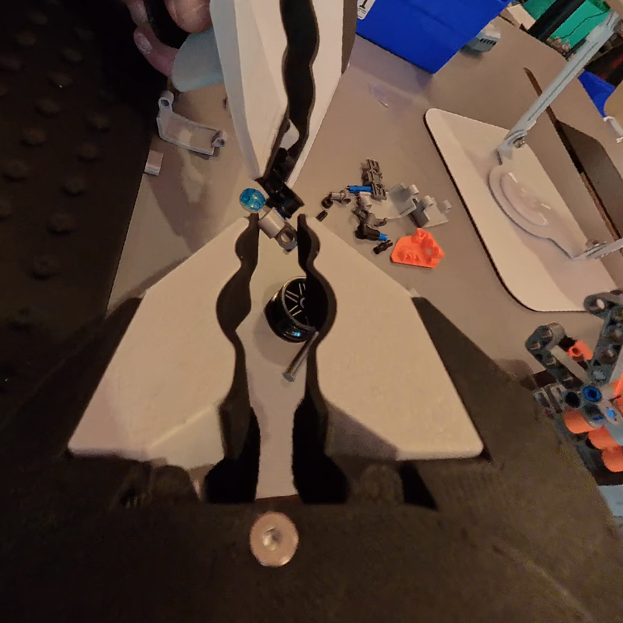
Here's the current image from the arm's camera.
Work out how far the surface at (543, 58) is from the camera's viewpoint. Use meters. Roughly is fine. around 0.70 meters
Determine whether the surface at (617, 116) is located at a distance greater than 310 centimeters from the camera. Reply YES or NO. NO
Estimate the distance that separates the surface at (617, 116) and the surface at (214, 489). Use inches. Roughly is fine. around 96 inches
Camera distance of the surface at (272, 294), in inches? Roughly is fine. around 9 inches
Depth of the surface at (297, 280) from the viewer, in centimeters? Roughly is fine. around 22 centimeters
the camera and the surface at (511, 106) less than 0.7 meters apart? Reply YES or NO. YES
